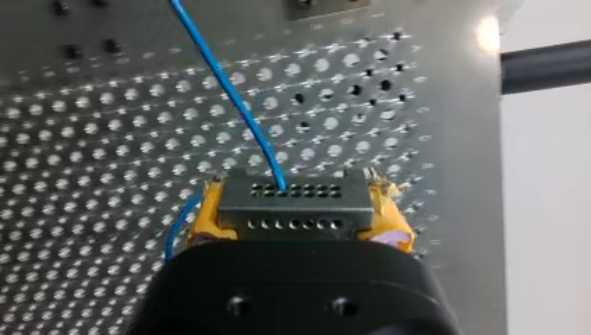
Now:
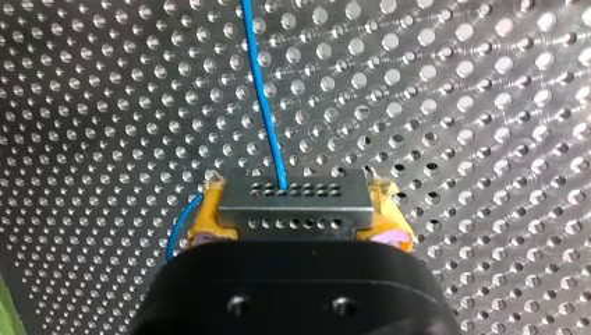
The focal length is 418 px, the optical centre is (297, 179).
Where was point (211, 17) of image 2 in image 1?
out of view
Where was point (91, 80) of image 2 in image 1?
out of view
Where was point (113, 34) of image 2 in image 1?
out of view
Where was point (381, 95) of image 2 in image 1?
[67, 282]
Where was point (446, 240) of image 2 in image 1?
out of view
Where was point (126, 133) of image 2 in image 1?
out of view
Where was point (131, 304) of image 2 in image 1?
out of view
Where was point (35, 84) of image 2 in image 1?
out of view
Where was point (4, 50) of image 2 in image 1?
out of view
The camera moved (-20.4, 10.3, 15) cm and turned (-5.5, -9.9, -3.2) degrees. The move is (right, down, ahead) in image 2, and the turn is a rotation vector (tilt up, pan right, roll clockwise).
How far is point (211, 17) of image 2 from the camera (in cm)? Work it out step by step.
In image 1: out of view, so can't triangulate
Estimated depth ≈ 30.0 cm
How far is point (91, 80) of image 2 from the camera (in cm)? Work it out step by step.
In image 1: out of view, so can't triangulate
Estimated depth ≈ 35.2 cm
